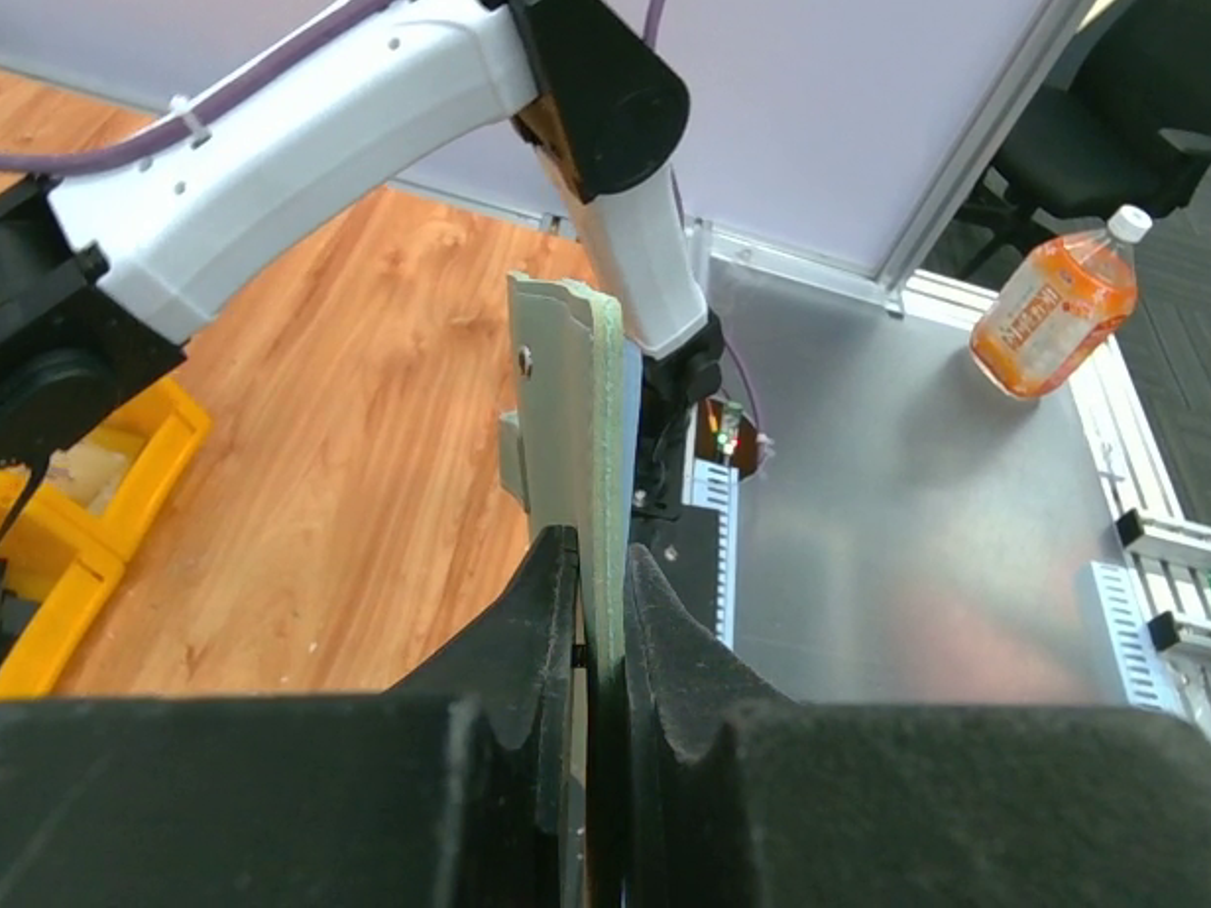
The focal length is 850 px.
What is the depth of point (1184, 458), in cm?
227.6
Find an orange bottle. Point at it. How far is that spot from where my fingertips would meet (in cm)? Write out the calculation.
Where the fingertips would meet: at (602, 551), depth ≈ 14.9 cm
Orange bottle: at (1062, 307), depth ≈ 78.8 cm
Forward = object depth - fingertip depth = 78.8 - 14.9 = 63.9 cm
Right of the fingertips ≈ 42.6 cm
Down from the fingertips ≈ -14.7 cm
Total distance = √(forward² + right² + down²) = √(63.9² + 42.6² + (-14.7)²) = 78.2 cm
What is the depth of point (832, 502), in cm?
72.9
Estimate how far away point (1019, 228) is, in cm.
240.9
